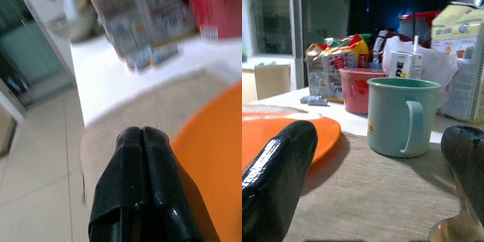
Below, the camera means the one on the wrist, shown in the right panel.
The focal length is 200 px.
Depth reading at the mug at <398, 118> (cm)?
20.9
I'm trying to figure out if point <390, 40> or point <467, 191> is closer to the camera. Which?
point <467, 191>
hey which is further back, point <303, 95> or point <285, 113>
point <303, 95>
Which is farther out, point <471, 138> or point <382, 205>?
point <382, 205>
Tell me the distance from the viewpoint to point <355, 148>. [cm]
24.8
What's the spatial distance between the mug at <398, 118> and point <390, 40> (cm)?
20.0
